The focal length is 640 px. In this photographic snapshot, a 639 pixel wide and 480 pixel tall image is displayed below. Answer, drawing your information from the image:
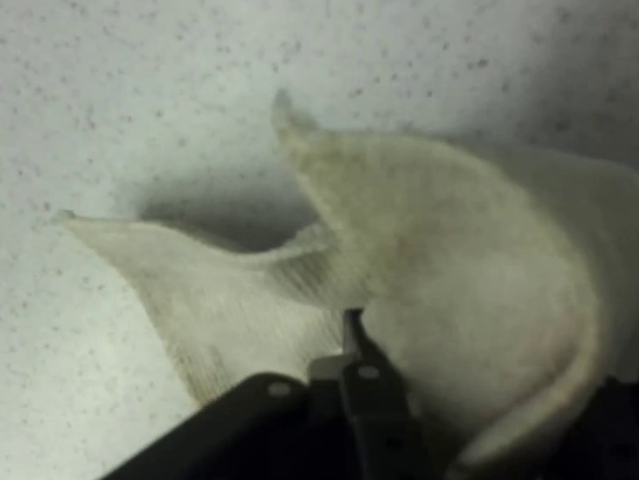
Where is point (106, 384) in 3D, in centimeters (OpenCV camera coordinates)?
(-7.2, 4.9, 20.9)

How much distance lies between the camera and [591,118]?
0.515ft

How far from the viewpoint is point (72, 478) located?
0.734 ft

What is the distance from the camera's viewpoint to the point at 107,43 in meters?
0.176

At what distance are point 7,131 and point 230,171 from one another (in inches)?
2.88

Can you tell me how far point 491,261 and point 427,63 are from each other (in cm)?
5.5

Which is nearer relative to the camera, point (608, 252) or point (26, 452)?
point (608, 252)

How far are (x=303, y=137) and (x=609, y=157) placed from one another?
0.243ft

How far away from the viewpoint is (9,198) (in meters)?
0.197

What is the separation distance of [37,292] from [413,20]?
0.144 meters

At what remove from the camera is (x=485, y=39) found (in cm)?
15.7

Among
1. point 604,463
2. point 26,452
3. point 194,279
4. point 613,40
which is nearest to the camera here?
point 604,463

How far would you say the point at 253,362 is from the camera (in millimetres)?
187

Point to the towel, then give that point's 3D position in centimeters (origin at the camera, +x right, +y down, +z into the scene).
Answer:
(478,270), at (3.3, 0.6, 13.7)

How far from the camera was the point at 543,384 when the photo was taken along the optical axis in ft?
0.408

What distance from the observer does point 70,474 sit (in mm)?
223

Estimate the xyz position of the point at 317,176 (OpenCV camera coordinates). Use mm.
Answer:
(-1, -16, 158)

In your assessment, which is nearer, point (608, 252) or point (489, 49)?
point (608, 252)
